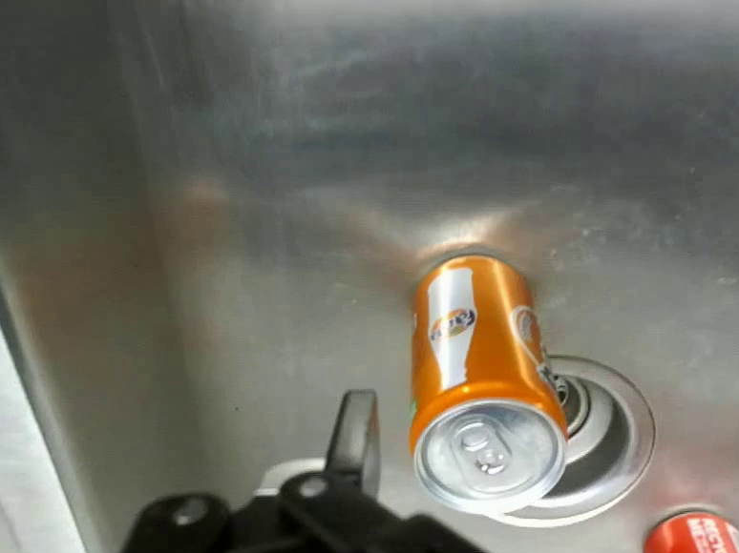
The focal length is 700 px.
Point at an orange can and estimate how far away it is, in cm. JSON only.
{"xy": [482, 367], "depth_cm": 24.4}
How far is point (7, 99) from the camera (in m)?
0.185
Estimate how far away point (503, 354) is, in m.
0.250
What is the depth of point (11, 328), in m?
0.193
